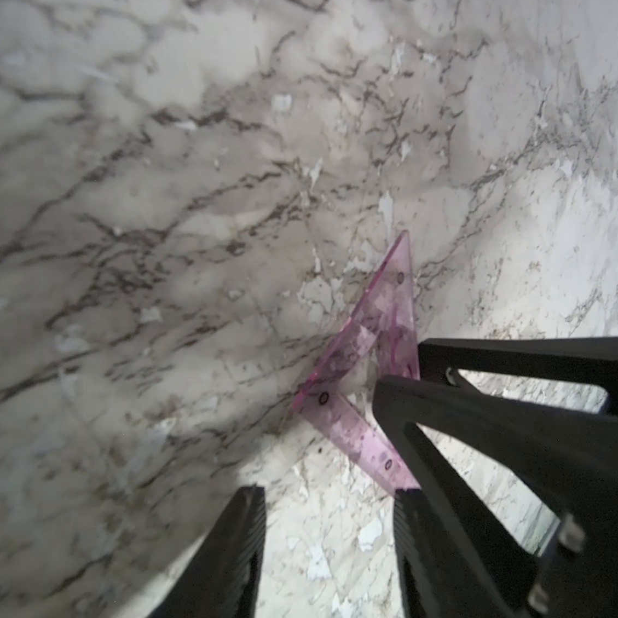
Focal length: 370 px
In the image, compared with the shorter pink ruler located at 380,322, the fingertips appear lower.
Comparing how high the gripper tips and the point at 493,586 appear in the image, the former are higher.
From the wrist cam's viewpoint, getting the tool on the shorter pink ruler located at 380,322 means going up.
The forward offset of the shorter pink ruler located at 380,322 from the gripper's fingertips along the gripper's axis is 2.0 inches.
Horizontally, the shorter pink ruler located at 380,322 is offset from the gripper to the right.
